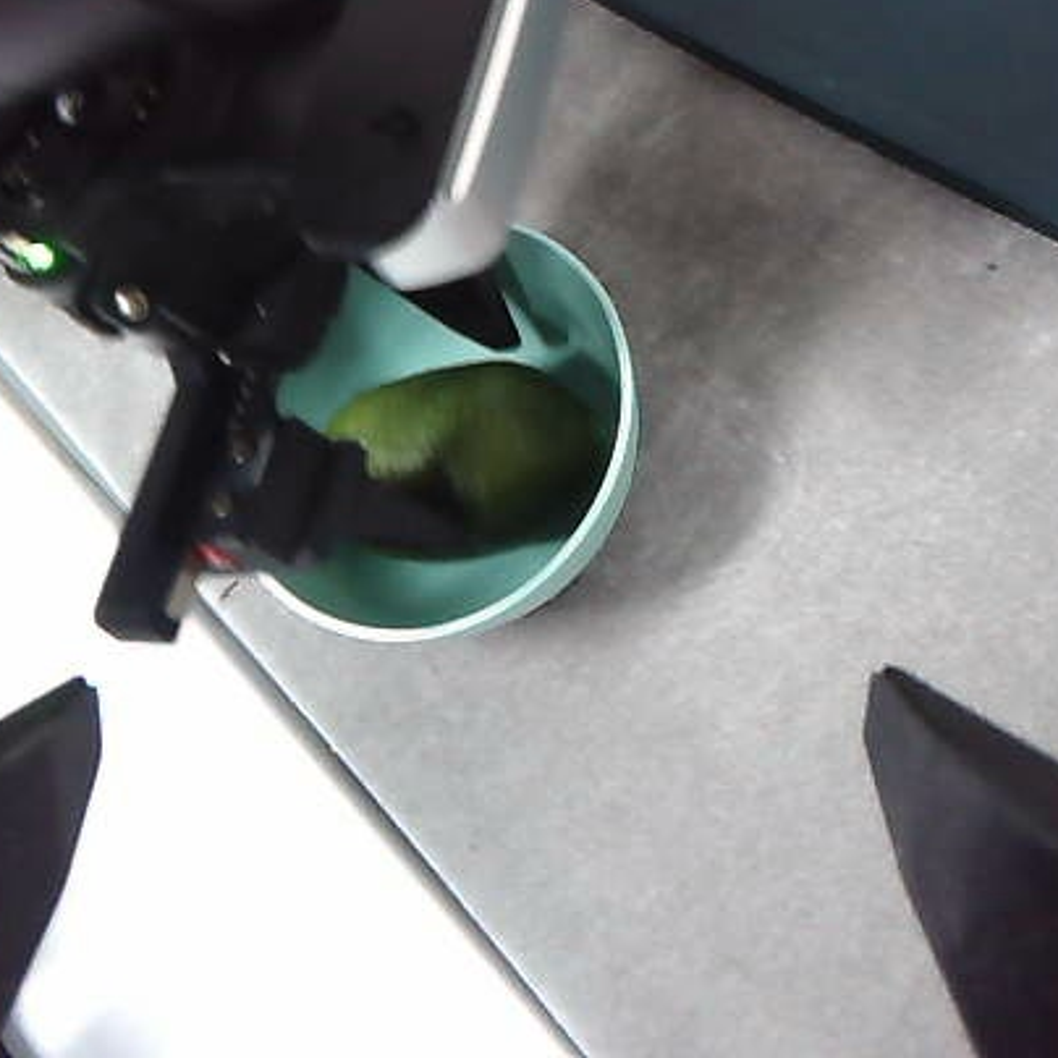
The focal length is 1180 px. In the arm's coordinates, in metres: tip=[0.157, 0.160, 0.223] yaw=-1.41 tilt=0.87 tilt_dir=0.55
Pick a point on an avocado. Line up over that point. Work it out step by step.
Avocado: pixel (475, 441)
Where the gripper would land: (817, 855)
Gap right in the image: about -0.066 m
Gap up in the image: about 0.098 m
Image right, in the arm's axes = (cos(yaw), sin(yaw)) = (cos(-1.41), sin(-1.41)) = (0.160, -0.987)
Image up, in the arm's axes = (-sin(yaw), cos(yaw)) = (0.987, 0.160)
Move = gap right * image right + gap up * image up = -0.066 * (0.160, -0.987) + 0.098 * (0.987, 0.160) = (0.086, 0.081) m
Target = tip + move = (0.157, 0.160) + (0.086, 0.081) = (0.243, 0.241) m
Distance to move = sqrt(0.086^2 + 0.081^2) = 0.118 m
Lined up already (within 0.02 m)? 0.118 >= 0.02, so no
